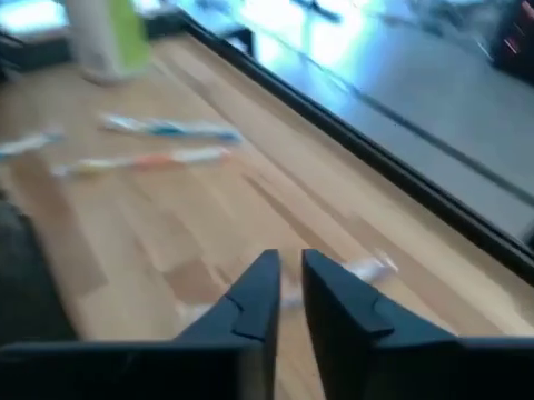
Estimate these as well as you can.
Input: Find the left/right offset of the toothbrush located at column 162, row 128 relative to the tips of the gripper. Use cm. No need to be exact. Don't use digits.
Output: Fourteen centimetres left.
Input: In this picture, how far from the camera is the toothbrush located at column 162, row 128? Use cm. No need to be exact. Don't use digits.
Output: Forty-eight centimetres.
